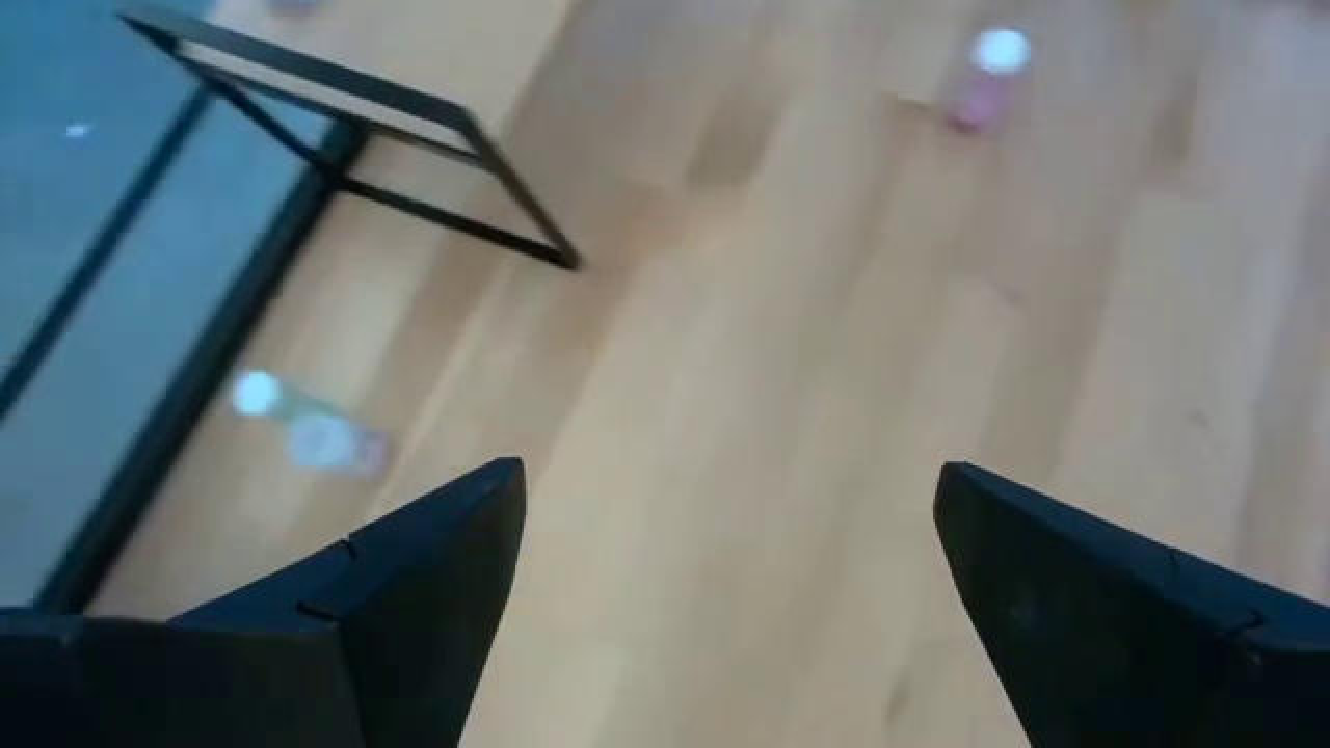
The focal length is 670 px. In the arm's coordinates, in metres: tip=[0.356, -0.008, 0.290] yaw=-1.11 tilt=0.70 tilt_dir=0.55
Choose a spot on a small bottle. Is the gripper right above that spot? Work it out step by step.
Small bottle: at (1000, 52)
Going straight down, the gripper lands at: (734, 587)
Gap right in the image ≈ 0.170 m
Gap up in the image ≈ 0.297 m
Image right, in the arm's axes = (cos(yaw), sin(yaw)) = (cos(-1.11), sin(-1.11)) = (0.445, -0.896)
Image up, in the arm's axes = (-sin(yaw), cos(yaw)) = (0.896, 0.445)
Move = gap right * image right + gap up * image up = 0.170 * (0.445, -0.896) + 0.297 * (0.896, 0.445) = (0.342, -0.020) m
Goal = tip + move = (0.356, -0.008) + (0.342, -0.020) = (0.698, -0.028) m
Distance to move = sqrt(0.342^2 + (-0.020)^2) = 0.343 m
Lined up (within 0.02 m)? 0.343 >= 0.02, so no
